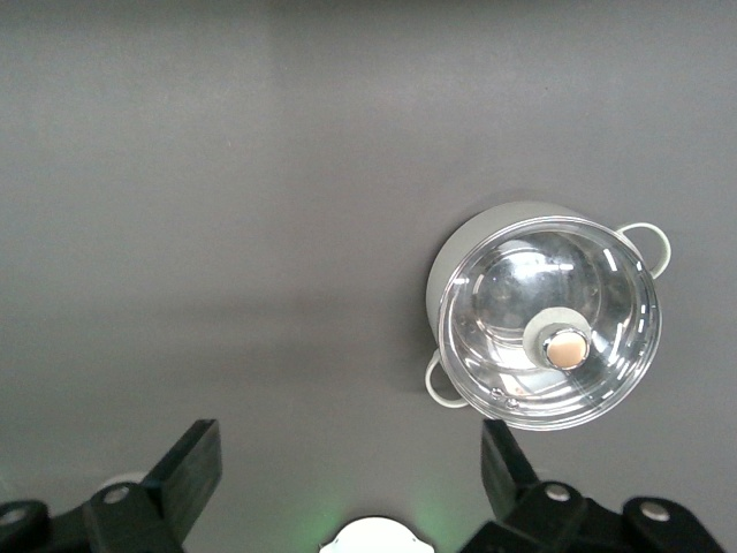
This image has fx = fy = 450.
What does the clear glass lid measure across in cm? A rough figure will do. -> 24
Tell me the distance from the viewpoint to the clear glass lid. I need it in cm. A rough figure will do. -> 44
